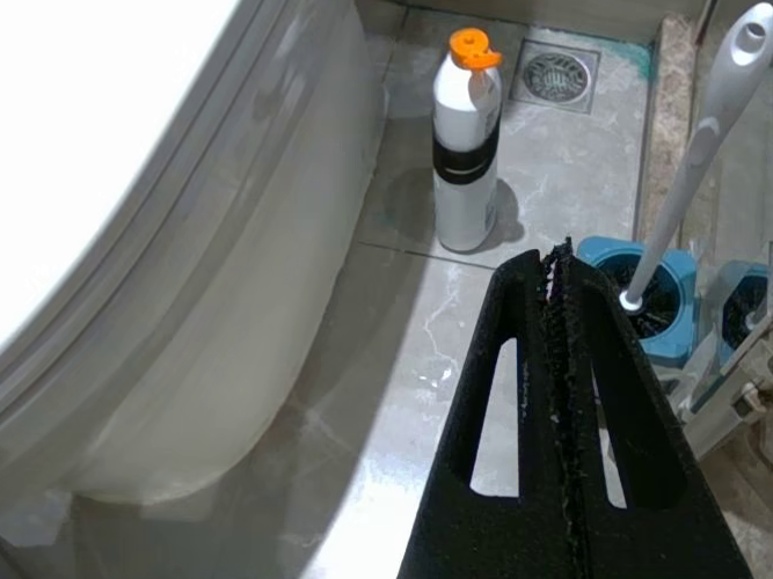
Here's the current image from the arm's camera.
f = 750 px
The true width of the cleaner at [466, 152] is 5.6 centimetres.
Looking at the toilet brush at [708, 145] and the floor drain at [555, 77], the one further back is the floor drain.
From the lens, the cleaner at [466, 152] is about 63.5 centimetres away.
